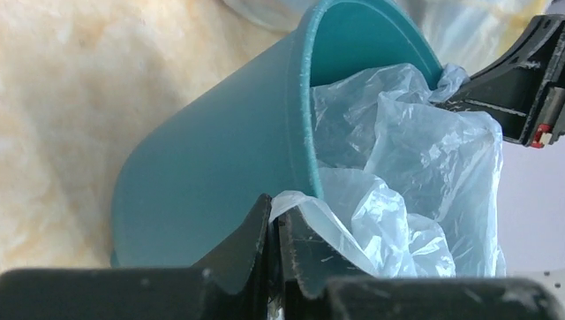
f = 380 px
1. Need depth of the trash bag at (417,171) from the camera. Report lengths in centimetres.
I'd say 26.8 centimetres.
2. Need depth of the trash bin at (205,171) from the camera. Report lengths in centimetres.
I'd say 21.4 centimetres.
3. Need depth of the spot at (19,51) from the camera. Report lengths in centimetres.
I'd say 33.5 centimetres.
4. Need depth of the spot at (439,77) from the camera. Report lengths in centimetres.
I'd say 32.8 centimetres.
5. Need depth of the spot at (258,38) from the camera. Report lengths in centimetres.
I'd say 61.2 centimetres.
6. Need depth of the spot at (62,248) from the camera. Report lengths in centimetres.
I'd say 33.4 centimetres.
